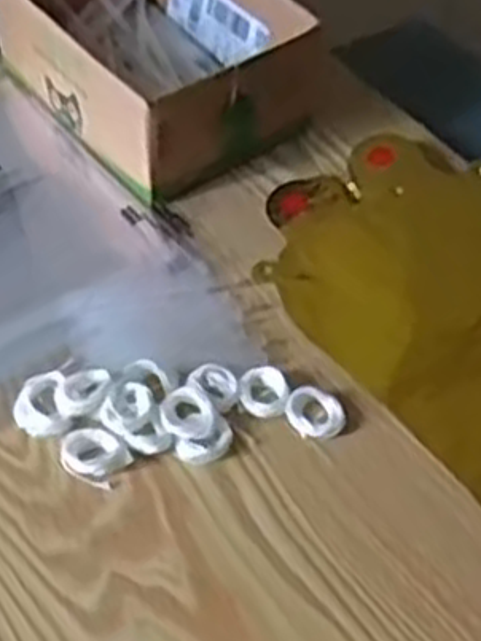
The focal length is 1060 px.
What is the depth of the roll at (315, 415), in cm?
51.1
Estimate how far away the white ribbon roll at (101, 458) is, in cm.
50.1
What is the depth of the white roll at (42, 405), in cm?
52.2
